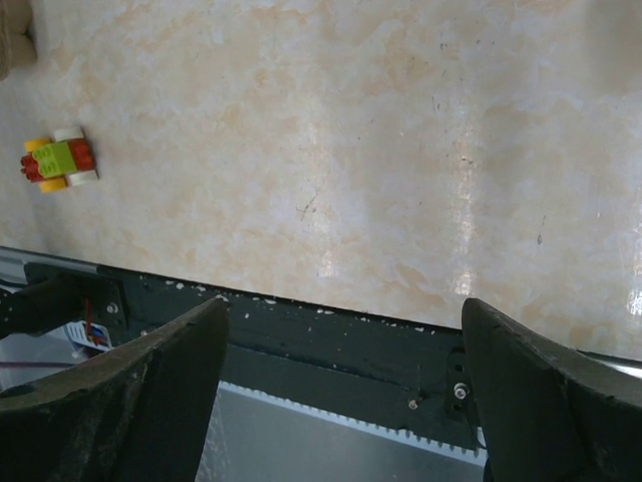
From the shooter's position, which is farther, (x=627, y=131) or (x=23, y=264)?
(x=23, y=264)

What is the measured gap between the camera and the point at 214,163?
0.434m

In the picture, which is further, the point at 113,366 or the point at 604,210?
the point at 604,210

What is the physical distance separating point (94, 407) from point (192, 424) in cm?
4.8

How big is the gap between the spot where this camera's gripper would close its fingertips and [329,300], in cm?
26.9

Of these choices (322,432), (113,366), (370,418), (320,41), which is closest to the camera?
(113,366)

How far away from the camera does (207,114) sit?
1.379ft

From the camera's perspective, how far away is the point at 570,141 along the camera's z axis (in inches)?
10.93

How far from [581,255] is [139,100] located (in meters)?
0.432

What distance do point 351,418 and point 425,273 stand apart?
18.3cm

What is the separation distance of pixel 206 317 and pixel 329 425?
1.236 feet

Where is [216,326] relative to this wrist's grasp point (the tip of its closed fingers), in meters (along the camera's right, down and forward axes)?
(-0.040, 0.005, -0.014)

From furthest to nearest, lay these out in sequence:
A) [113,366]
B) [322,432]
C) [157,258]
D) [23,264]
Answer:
[23,264] > [157,258] > [322,432] > [113,366]

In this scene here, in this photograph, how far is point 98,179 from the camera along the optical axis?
20.67 inches

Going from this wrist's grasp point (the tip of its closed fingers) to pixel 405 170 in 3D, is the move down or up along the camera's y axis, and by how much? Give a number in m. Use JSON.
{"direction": "up", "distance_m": 0.078}

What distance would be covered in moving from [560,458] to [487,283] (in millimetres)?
273

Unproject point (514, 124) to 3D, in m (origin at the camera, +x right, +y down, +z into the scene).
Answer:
(0.135, -0.082, 0.292)

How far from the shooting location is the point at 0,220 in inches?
26.06

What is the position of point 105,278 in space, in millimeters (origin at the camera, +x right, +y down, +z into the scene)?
(-269, 47, 567)

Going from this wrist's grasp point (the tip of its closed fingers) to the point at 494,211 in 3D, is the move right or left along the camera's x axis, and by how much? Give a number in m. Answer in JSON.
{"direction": "right", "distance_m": 0.121}

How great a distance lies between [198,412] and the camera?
121 mm

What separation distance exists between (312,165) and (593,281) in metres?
0.239

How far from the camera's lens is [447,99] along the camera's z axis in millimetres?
309

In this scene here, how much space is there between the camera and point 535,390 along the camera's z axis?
0.284 feet

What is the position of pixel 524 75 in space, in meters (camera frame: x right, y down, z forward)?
(0.136, -0.111, 0.280)

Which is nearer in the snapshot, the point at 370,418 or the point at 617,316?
the point at 617,316

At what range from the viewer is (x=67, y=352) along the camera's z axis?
2.246ft
